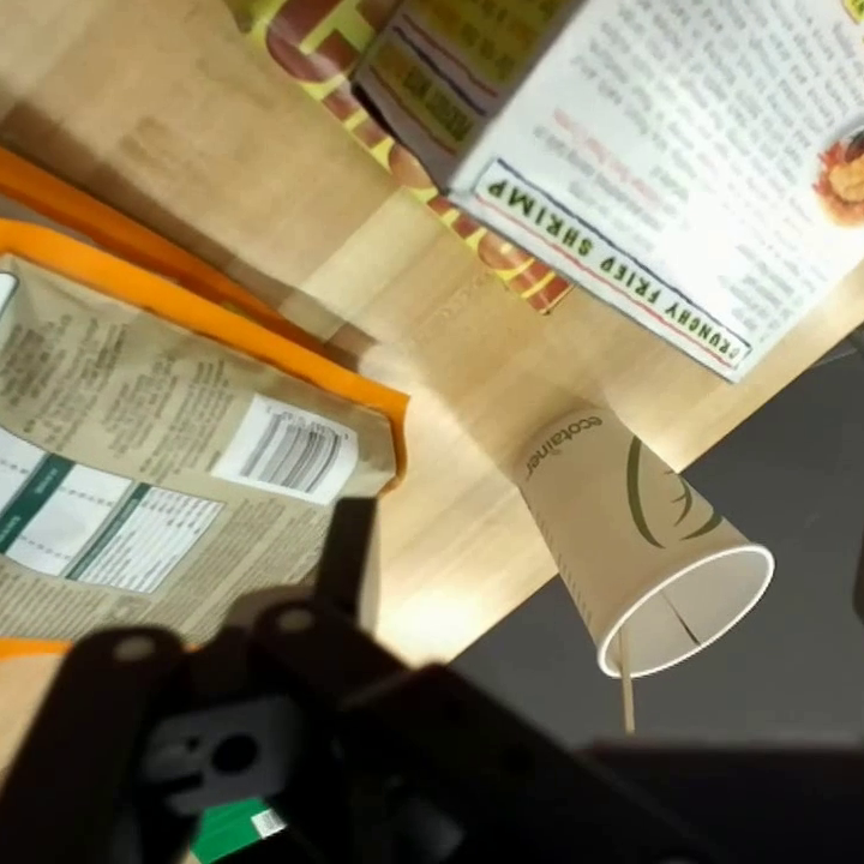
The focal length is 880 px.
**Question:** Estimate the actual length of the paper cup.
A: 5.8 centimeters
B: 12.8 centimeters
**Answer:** B

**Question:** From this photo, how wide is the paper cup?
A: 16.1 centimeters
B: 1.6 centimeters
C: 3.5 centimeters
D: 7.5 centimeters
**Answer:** D

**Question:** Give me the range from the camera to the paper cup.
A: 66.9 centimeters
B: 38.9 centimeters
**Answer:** B

